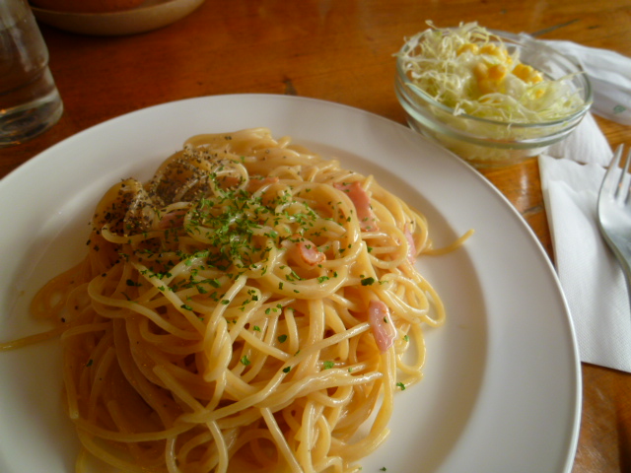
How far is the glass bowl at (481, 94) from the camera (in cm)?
29.5
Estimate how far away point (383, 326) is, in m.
0.170
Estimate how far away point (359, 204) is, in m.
0.206
